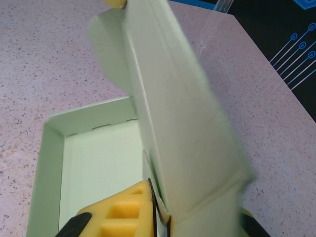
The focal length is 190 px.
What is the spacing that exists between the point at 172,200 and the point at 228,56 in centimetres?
51.5

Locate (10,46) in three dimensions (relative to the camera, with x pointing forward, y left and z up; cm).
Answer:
(31.8, 24.6, 12.3)

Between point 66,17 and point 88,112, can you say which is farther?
point 66,17

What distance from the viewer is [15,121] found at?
0.817 ft

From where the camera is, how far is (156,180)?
0.09 metres

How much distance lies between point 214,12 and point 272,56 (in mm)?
257

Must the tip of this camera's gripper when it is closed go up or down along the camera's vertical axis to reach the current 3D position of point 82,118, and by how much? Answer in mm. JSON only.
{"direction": "up", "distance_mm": 37}

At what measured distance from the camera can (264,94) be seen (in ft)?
1.50

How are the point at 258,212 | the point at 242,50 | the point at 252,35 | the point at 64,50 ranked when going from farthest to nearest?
1. the point at 252,35
2. the point at 242,50
3. the point at 64,50
4. the point at 258,212

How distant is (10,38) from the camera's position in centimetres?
32.7

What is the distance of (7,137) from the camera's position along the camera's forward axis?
235 mm

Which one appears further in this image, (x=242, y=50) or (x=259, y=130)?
(x=242, y=50)

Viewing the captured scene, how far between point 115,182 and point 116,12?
16.6 cm

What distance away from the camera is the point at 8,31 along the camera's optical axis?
33.6 cm

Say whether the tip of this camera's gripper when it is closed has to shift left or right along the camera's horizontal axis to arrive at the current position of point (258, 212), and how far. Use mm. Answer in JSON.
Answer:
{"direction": "right", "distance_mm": 142}

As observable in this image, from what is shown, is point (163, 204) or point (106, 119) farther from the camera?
point (106, 119)

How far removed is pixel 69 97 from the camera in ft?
0.97

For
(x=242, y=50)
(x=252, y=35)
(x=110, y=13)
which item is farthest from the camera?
(x=252, y=35)

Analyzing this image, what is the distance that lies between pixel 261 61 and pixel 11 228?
640mm

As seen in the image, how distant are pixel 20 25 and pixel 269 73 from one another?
1.922 ft

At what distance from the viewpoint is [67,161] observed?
22.6 cm

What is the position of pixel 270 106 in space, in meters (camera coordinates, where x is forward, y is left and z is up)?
(0.437, -0.254, 0.032)

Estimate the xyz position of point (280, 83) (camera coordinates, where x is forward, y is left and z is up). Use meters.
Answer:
(0.512, -0.326, 0.097)

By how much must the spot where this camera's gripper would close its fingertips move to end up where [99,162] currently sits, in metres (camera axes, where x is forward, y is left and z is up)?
(0.131, 0.070, -0.014)

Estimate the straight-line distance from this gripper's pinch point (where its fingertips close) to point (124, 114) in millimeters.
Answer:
164

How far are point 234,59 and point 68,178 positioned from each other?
48.4cm

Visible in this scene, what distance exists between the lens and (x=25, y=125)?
25.0cm
